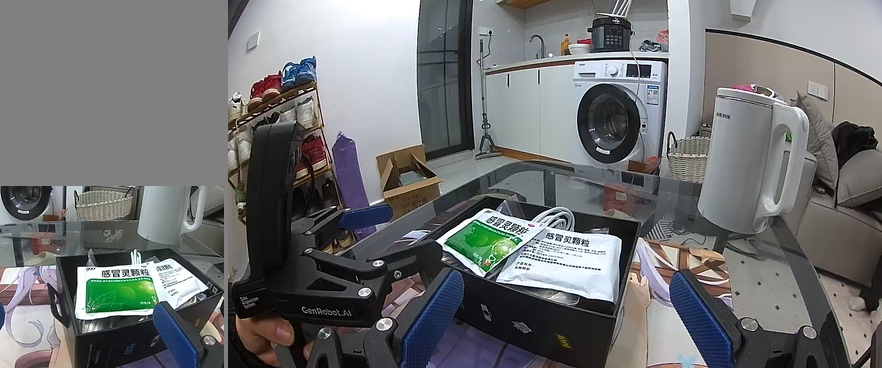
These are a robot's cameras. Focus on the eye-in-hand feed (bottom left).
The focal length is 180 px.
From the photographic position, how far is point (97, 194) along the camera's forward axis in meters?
1.339

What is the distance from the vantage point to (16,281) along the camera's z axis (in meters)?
0.265

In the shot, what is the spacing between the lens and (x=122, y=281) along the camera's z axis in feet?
0.580

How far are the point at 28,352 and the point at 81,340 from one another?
93mm

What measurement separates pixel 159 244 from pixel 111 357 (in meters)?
0.393

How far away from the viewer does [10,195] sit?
1.150m

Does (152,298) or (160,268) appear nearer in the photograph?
(152,298)

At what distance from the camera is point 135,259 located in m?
0.208

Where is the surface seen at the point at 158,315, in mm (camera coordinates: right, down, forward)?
(30, 25, 111)

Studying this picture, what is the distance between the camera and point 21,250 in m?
0.366

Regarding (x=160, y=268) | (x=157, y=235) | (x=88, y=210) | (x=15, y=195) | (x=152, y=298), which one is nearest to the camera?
(x=152, y=298)

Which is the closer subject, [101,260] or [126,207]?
[101,260]

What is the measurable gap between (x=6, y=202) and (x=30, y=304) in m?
1.355

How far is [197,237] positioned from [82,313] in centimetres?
139.9

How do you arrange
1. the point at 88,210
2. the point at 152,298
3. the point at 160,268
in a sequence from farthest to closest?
1. the point at 88,210
2. the point at 160,268
3. the point at 152,298

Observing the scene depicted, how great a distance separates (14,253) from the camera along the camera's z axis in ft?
1.145

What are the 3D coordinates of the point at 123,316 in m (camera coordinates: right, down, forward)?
(0.011, 0.033, 0.150)

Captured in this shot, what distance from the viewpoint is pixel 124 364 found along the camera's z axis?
0.177 m

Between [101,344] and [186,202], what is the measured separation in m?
0.454

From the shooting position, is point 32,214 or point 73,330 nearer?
point 73,330

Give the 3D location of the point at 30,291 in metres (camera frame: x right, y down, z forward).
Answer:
(-0.123, 0.026, 0.252)

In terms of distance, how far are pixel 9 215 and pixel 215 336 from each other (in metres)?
1.667

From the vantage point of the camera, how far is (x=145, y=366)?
0.179 meters
